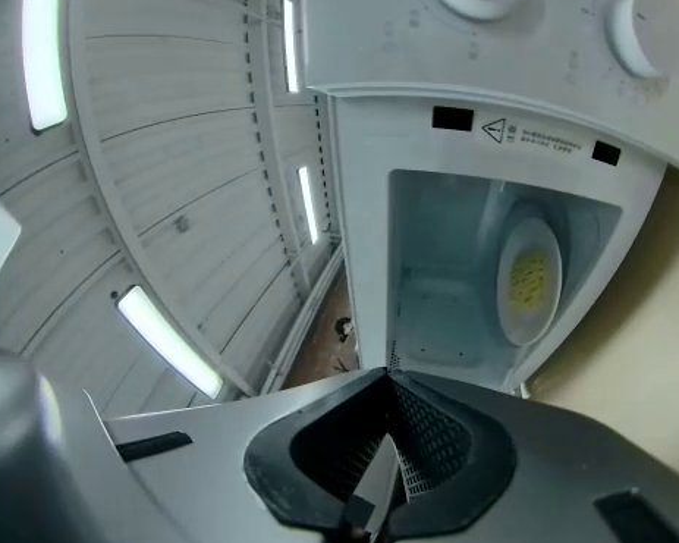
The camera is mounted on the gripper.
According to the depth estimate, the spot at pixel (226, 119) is 2.26 m from the camera.
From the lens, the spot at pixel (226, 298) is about 2.62 m away.
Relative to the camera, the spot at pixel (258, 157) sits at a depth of 2.93 m.
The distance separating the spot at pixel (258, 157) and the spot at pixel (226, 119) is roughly 0.73 m.
